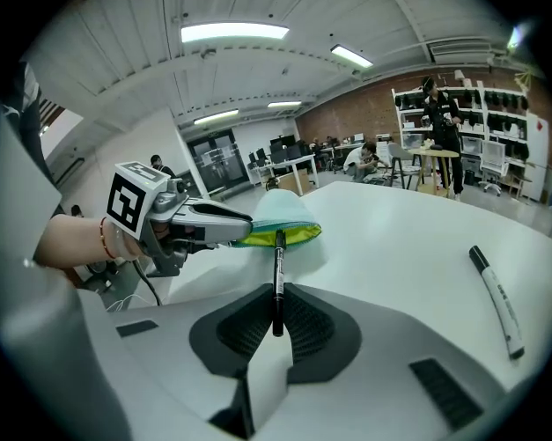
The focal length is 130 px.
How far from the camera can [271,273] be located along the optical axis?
19.6 cm

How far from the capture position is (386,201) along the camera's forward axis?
0.264 meters

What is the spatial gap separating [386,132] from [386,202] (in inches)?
175.44

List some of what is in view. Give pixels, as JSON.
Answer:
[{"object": "black pen", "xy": [278, 277]}]

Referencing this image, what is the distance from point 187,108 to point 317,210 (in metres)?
4.098

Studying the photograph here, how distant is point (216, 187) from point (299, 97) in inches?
180.30

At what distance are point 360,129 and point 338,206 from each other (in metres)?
4.822

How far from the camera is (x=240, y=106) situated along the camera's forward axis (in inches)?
122.02

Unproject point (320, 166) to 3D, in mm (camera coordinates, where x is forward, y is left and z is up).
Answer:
(4675, -1694, 2031)

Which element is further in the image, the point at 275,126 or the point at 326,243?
the point at 275,126

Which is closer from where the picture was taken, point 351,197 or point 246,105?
point 351,197

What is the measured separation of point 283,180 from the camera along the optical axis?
261.8 centimetres

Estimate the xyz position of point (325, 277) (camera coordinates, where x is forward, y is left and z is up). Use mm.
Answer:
(161, -64, -75)

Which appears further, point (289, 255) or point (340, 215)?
point (340, 215)

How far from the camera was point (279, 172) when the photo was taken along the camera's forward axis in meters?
3.760

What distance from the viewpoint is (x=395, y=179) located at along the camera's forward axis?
2.146 meters

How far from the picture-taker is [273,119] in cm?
485.7

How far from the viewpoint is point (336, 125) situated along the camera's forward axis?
390.8cm
